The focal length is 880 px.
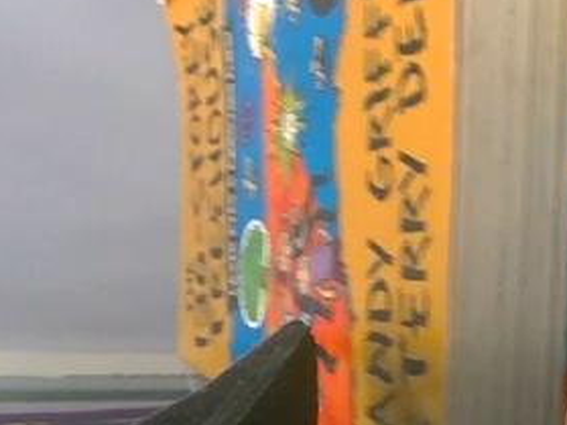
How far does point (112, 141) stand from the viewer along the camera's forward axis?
506 millimetres

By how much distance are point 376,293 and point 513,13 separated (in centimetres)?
5.7

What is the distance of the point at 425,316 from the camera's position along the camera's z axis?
0.148 metres

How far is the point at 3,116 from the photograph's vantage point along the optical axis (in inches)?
19.21

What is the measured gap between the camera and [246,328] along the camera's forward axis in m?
0.238

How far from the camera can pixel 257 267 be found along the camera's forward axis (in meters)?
0.233

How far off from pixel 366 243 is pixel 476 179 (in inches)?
1.42

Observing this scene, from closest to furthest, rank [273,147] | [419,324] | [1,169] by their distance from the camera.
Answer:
[419,324], [273,147], [1,169]

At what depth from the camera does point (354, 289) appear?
0.572 feet

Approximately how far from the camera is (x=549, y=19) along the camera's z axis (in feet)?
0.453

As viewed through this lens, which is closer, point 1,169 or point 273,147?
point 273,147

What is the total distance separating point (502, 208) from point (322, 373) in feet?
0.214

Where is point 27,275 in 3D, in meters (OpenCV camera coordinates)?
(-0.151, 0.039, 0.579)

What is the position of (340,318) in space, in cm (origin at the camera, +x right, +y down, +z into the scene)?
(1.2, 2.1, 18.0)

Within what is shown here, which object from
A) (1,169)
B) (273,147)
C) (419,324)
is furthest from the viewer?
(1,169)

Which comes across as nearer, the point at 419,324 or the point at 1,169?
the point at 419,324

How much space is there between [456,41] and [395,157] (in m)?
0.027

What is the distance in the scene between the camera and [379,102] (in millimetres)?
165

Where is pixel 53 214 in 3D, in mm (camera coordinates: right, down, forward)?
(-127, 2, 543)

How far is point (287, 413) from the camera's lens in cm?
11.8

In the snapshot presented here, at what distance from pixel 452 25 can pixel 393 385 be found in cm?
6.4

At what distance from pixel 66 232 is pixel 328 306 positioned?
1.290 feet
